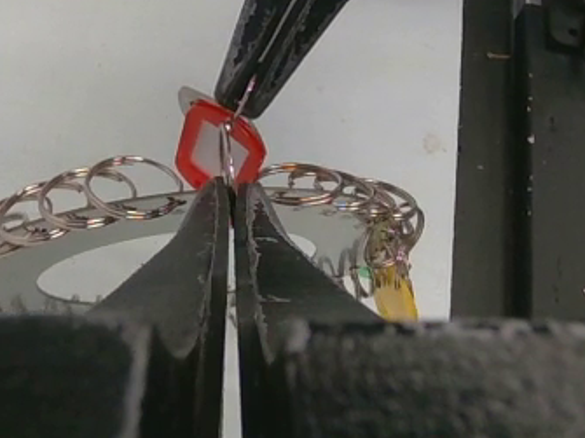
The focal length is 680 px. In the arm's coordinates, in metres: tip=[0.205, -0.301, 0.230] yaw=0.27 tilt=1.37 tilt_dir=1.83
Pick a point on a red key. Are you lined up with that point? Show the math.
Red key: at (196, 156)
Where the gripper would land if it went straight down: (222, 358)
Gap right in the picture ≈ -0.008 m
Gap up in the picture ≈ 0.019 m
Picture right, in the arm's axes = (cos(yaw), sin(yaw)) = (cos(0.27), sin(0.27)) = (0.964, 0.267)
Picture up, in the arm's axes = (-sin(yaw), cos(yaw)) = (-0.267, 0.964)
Move = gap right · picture right + gap up · picture up = -0.008 · (0.964, 0.267) + 0.019 · (-0.267, 0.964) = (-0.013, 0.016) m
Goal = tip + move = (0.205, -0.301) + (-0.013, 0.016) = (0.192, -0.285) m
Length of the move = √((-0.013)² + 0.016²) = 0.021 m
Lined up (within 0.02 m)? 0.021 ≥ 0.02, so no
